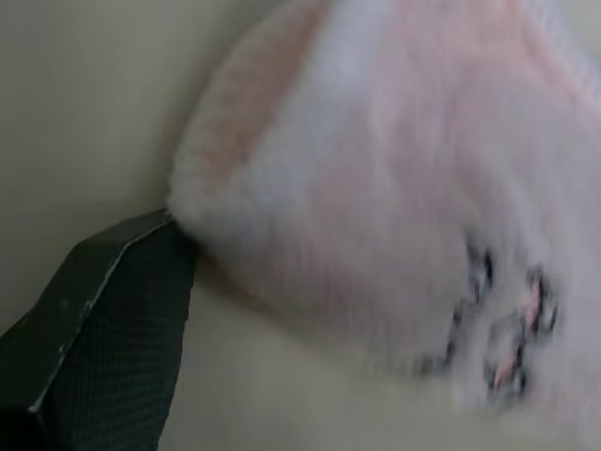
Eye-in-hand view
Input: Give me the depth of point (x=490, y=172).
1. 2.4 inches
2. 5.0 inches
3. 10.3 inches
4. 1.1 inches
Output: 2
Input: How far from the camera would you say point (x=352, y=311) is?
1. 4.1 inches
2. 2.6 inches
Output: 1
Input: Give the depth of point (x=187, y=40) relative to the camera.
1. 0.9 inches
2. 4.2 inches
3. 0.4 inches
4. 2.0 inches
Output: 2
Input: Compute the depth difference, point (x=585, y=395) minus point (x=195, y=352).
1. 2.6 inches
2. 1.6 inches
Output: 2
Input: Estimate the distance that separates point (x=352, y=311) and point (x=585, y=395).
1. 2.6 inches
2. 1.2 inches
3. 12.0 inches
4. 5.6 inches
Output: 1
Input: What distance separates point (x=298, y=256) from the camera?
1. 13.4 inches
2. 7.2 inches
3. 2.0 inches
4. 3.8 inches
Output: 4
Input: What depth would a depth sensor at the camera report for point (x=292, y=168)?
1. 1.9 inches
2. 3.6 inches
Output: 2
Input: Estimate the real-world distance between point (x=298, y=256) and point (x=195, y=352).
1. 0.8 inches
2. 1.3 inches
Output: 1
